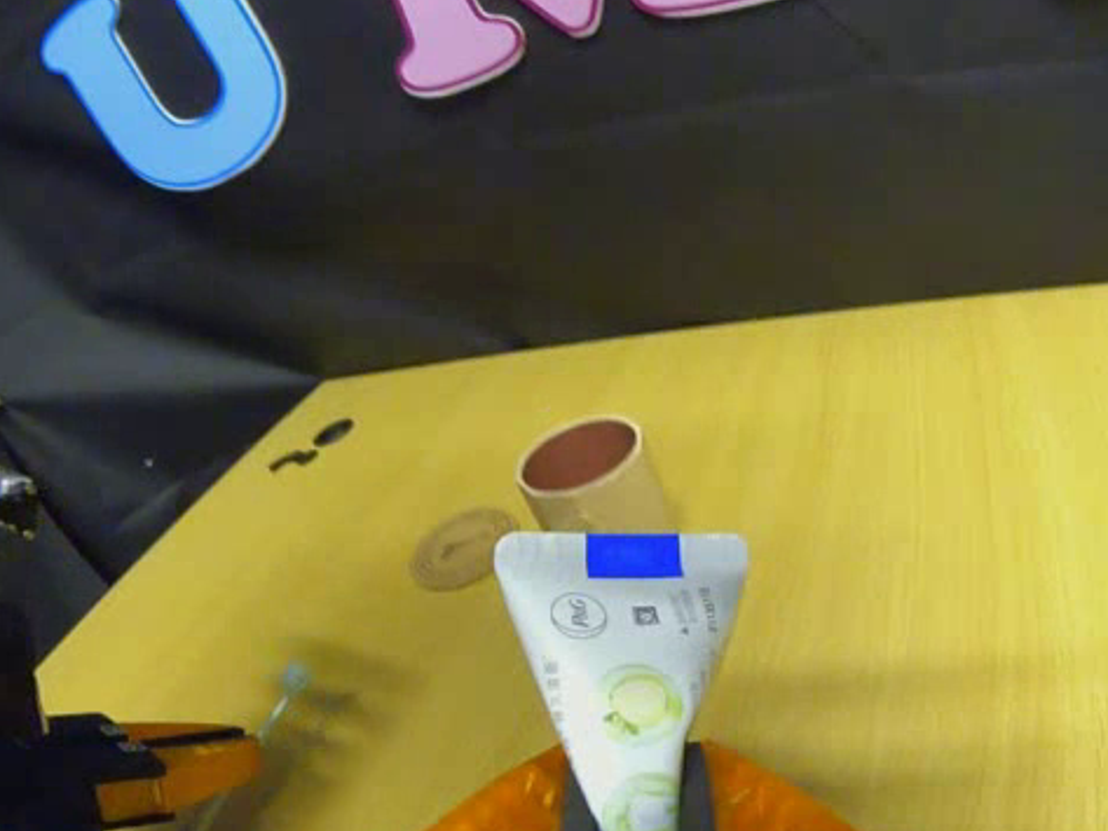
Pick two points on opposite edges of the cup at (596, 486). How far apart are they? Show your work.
Actual size ≈ 6.8 cm
Opposite edges: (533, 511), (649, 466)
Apparent size = √((649 - 533)² + (511 - 466)²) = 124 px
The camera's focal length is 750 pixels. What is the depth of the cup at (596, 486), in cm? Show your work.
Distance = focal length × actual size / apparent size = 750 × 6.8 / 124 = 41.1 cm
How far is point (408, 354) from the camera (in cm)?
83.4
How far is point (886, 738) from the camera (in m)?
0.30
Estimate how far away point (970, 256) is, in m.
0.58
